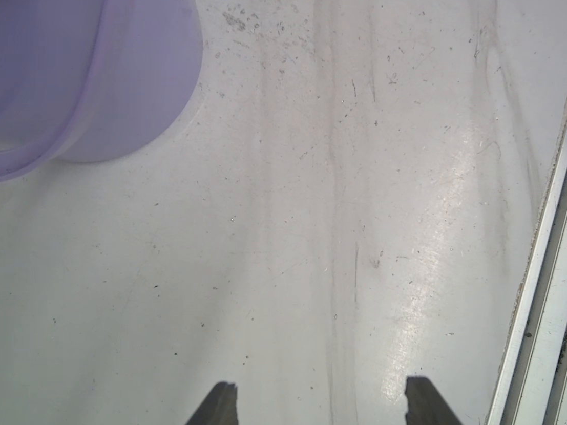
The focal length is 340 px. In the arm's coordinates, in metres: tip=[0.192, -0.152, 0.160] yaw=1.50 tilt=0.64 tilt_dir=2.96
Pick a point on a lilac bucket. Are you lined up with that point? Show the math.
Lilac bucket: pixel (13, 22)
Going straight down, the gripper lands at: (285, 310)
Offset right in the image ~ -0.091 m
Offset up in the image ~ 0.104 m
Image right, in the arm's axes = (cos(yaw), sin(yaw)) = (cos(1.50), sin(1.50)) = (0.071, 0.997)
Image up, in the arm's axes = (-sin(yaw), cos(yaw)) = (-0.997, 0.071)
Move = offset right * image right + offset up * image up = -0.091 * (0.071, 0.997) + 0.104 * (-0.997, 0.071) = (-0.110, -0.083) m
Target = tip + move = (0.192, -0.152) + (-0.110, -0.083) = (0.082, -0.235) m
Length of the move = sqrt((-0.110)**2 + (-0.083)**2) = 0.138 m
Lined up (within 0.02 m)? 0.138 >= 0.02, so no
